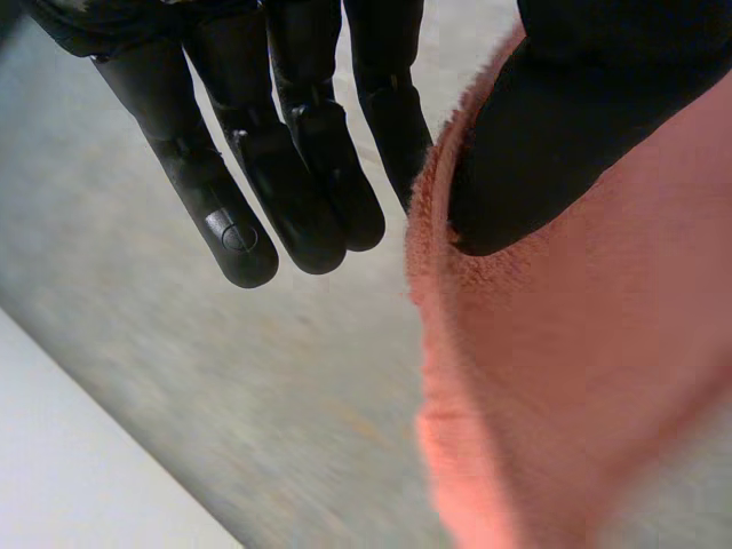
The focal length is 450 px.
Okay, how far behind point [386, 423] does point [23, 281] sit, in centimeters? A rough figure will do. -> Around 27 cm deeper.
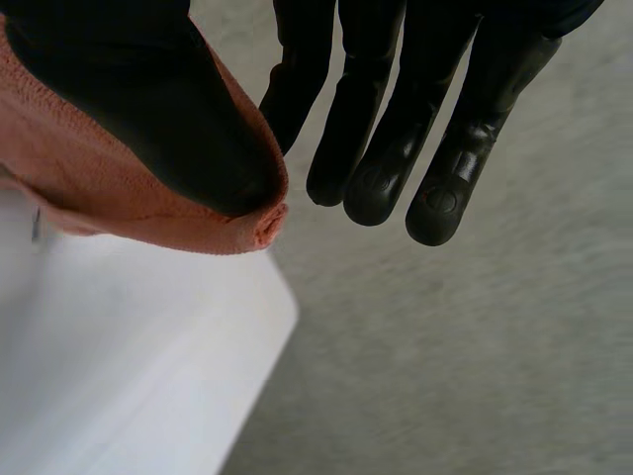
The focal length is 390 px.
Okay, how far behind point [112, 427] does point [424, 453] sit, in centimeters? A rough figure will do. -> Around 51 cm deeper.
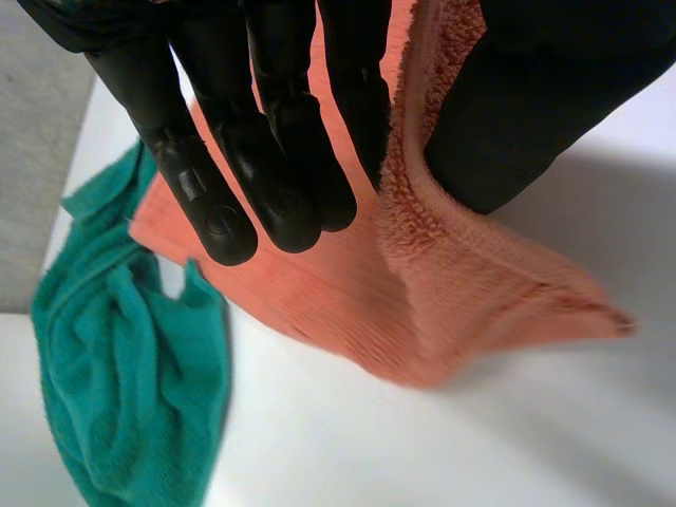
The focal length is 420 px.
Okay, how far behind point [571, 169] does point [252, 348] sit, in centimeters? A rough figure will do. -> Around 10 cm deeper.
